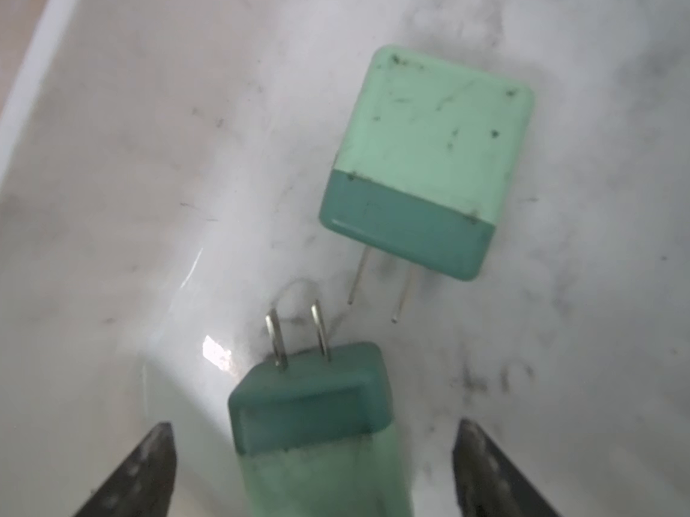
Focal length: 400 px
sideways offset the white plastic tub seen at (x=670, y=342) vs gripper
right by 9.5 centimeters
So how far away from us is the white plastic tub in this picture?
10.9 centimeters
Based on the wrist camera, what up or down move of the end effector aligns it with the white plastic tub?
up by 1.3 centimeters
